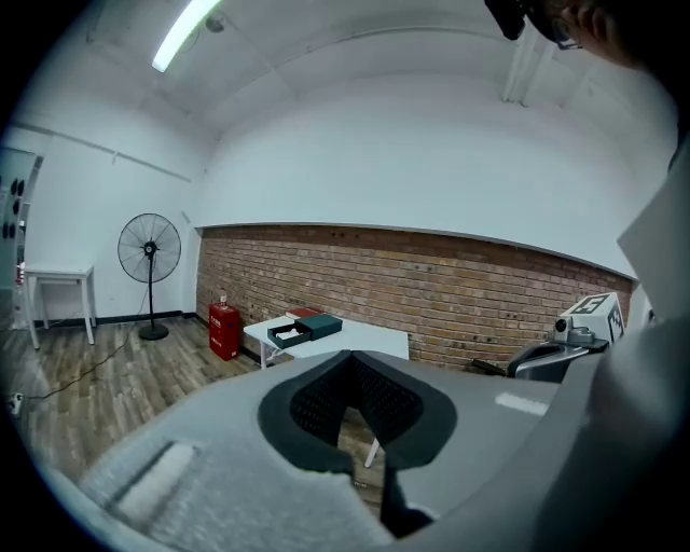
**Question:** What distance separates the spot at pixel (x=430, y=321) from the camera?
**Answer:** About 98.5cm from the camera.

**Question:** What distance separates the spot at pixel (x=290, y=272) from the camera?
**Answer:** About 136.8cm from the camera.

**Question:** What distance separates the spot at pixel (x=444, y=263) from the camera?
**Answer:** About 97.3cm from the camera.

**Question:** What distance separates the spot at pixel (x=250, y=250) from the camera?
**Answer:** About 156.9cm from the camera.

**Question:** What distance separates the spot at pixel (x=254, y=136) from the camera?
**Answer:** About 150.9cm from the camera.

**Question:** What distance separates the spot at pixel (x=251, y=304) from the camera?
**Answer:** About 153.3cm from the camera.

